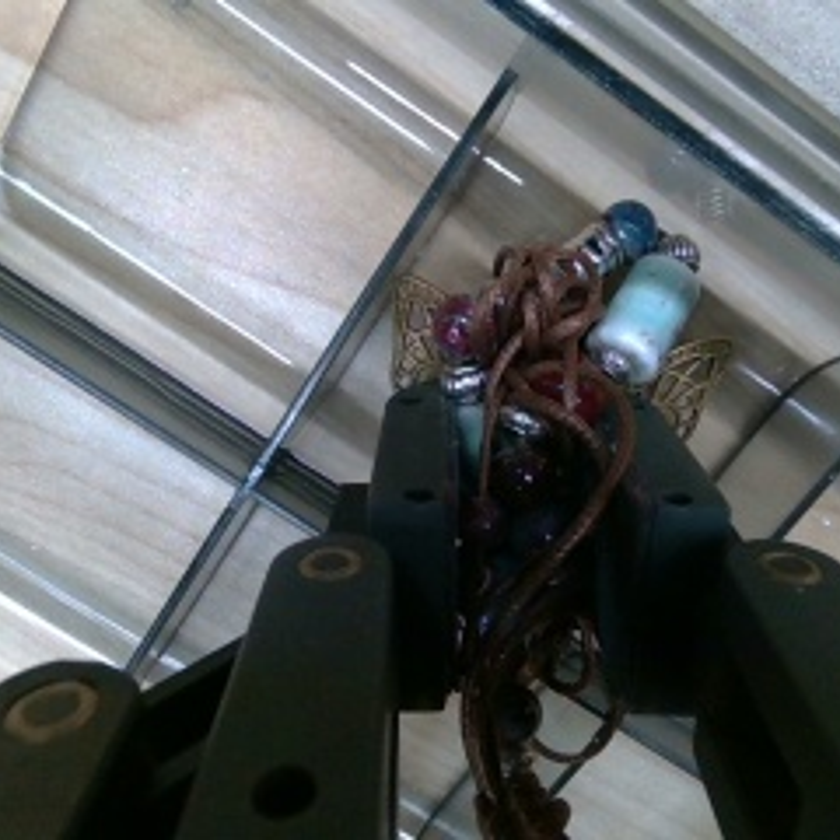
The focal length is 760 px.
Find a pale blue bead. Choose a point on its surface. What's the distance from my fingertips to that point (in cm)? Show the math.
Where the fingertips would meet: at (513, 463), depth ~ 11.2 cm
Pale blue bead: at (638, 330), depth ~ 8.6 cm
Forward = object depth - fingertip depth = 8.6 - 11.2 = -2.6 cm
Right of the fingertips ~ 1.2 cm
Down from the fingertips ~ -1.7 cm
Distance = sqrt(forward**2 + right**2 + down**2) = sqrt((-2.6)**2 + 1.2**2 + (-1.7)**2) = 3.3 cm
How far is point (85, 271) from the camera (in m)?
0.117
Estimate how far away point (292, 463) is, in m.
0.124
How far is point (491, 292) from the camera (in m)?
0.090
